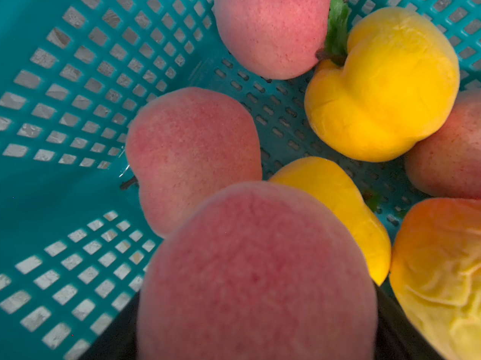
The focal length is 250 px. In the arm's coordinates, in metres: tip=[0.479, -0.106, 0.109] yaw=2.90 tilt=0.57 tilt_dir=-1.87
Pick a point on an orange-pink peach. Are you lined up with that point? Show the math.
Orange-pink peach: at (192, 144)
Where the gripper would land: (262, 288)
Offset right in the image ≈ -0.032 m
Offset up in the image ≈ 0.053 m
Image right, in the arm's axes = (cos(yaw), sin(yaw)) = (cos(2.90), sin(2.90)) = (-0.971, 0.239)
Image up, in the arm's axes = (-sin(yaw), cos(yaw)) = (-0.239, -0.971)
Move = offset right × image right + offset up × image up = -0.032 × (-0.971, 0.239) + 0.053 × (-0.239, -0.971) = (0.018, -0.059) m
New position = tip + move = (0.479, -0.106) + (0.018, -0.059) = (0.497, -0.165) m
Length of the move = √(0.018² + (-0.059)²) = 0.062 m
Lined up (within 0.02 m)? 0.062 ≥ 0.02, so no
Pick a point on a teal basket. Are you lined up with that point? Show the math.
Teal basket: at (84, 31)
Where the gripper would land: (262, 288)
Offset right in the image ≈ -0.082 m
Offset up in the image ≈ 0.101 m
Image right, in the arm's axes = (cos(yaw), sin(yaw)) = (cos(2.90), sin(2.90)) = (-0.971, 0.239)
Image up, in the arm's axes = (-sin(yaw), cos(yaw)) = (-0.239, -0.971)
Move = offset right × image right + offset up × image up = -0.082 × (-0.971, 0.239) + 0.101 × (-0.239, -0.971) = (0.055, -0.118) m
New position = tip + move = (0.479, -0.106) + (0.055, -0.118) = (0.534, -0.224) m
Length of the move = √(0.055² + (-0.118)²) = 0.130 m
Lined up (within 0.02 m)? 0.130 ≥ 0.02, so no
